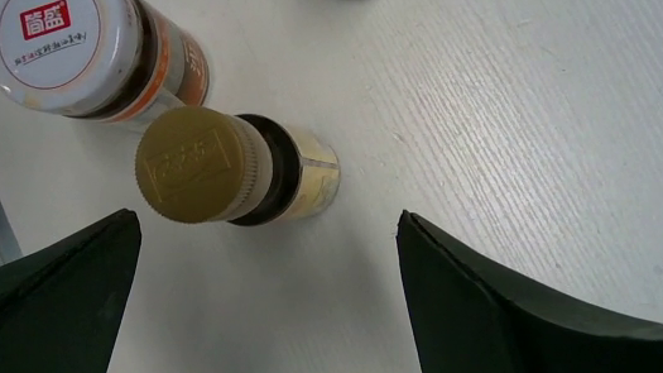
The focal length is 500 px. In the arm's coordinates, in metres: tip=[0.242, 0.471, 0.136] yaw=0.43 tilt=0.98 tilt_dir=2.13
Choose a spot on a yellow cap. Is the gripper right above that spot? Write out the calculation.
Yellow cap: at (205, 167)
Going straight down, the gripper lands at: (267, 224)
Offset right in the picture ≈ -0.005 m
Offset up in the picture ≈ 0.015 m
Picture right, in the arm's axes = (cos(yaw), sin(yaw)) = (cos(0.43), sin(0.43)) = (0.909, 0.417)
Picture up, in the arm's axes = (-sin(yaw), cos(yaw)) = (-0.417, 0.909)
Move = offset right × picture right + offset up × picture up = -0.005 × (0.909, 0.417) + 0.015 × (-0.417, 0.909) = (-0.011, 0.012) m
New position = tip + move = (0.242, 0.471) + (-0.011, 0.012) = (0.231, 0.483) m
Distance to move = √((-0.011)² + 0.012²) = 0.016 m
Lined up (within 0.02 m)? 0.016 < 0.02, so yes
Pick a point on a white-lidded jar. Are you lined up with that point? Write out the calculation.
White-lidded jar: at (73, 44)
Going straight down, the gripper lands at: (267, 224)
Offset right in the picture ≈ -0.080 m
Offset up in the picture ≈ 0.066 m
Picture right, in the arm's axes = (cos(yaw), sin(yaw)) = (cos(0.43), sin(0.43)) = (0.909, 0.417)
Picture up, in the arm's axes = (-sin(yaw), cos(yaw)) = (-0.417, 0.909)
Move = offset right × picture right + offset up × picture up = -0.080 × (0.909, 0.417) + 0.066 × (-0.417, 0.909) = (-0.100, 0.027) m
New position = tip + move = (0.242, 0.471) + (-0.100, 0.027) = (0.142, 0.498) m
Distance to move = √((-0.100)² + 0.027²) = 0.104 m
Lined up (within 0.02 m)? 0.104 ≥ 0.02, so no
